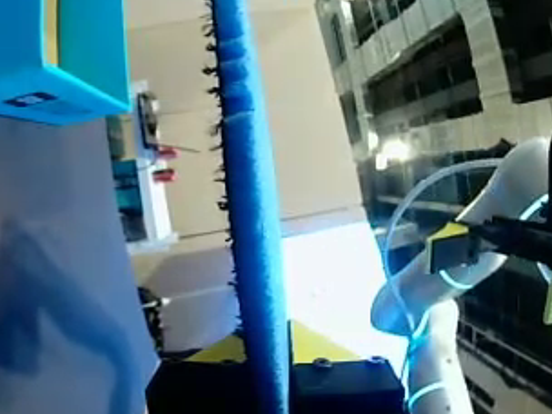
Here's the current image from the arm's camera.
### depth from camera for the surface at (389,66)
About 18.4 feet.

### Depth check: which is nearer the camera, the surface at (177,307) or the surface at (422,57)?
The surface at (177,307).

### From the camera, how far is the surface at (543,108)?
About 10.8 feet.

